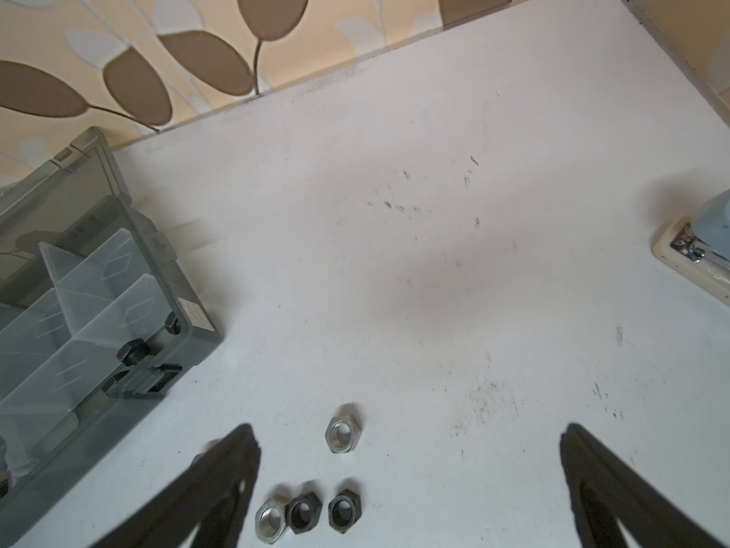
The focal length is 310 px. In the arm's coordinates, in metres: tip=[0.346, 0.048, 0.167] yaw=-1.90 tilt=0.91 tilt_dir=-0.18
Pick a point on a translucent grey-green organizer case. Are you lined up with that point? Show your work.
Translucent grey-green organizer case: at (200, 339)
Going straight down, the gripper lands at: (445, 430)
Offset right in the picture ≈ -0.208 m
Offset up in the picture ≈ 0.063 m
Picture right, in the arm's axes = (cos(yaw), sin(yaw)) = (cos(-1.90), sin(-1.90)) = (-0.323, -0.946)
Picture up, in the arm's axes = (-sin(yaw), cos(yaw)) = (0.946, -0.323)
Move = offset right × picture right + offset up × picture up = -0.208 × (-0.323, -0.946) + 0.063 × (0.946, -0.323) = (0.127, 0.176) m
Target = tip + move = (0.346, 0.048) + (0.127, 0.176) = (0.473, 0.224) m
Distance to move = √(0.127² + 0.176²) = 0.217 m
Lined up (within 0.02 m)? 0.217 ≥ 0.02, so no
